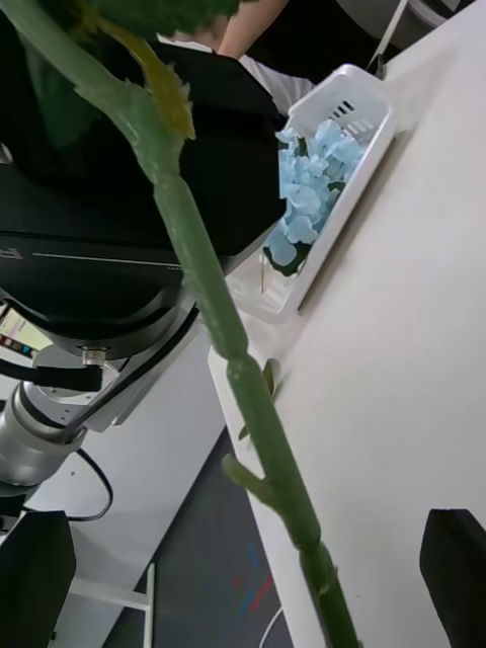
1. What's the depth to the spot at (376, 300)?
44.6cm
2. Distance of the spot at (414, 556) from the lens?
27.1cm
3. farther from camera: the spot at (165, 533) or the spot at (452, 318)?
The spot at (165, 533)
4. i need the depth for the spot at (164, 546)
280.8cm
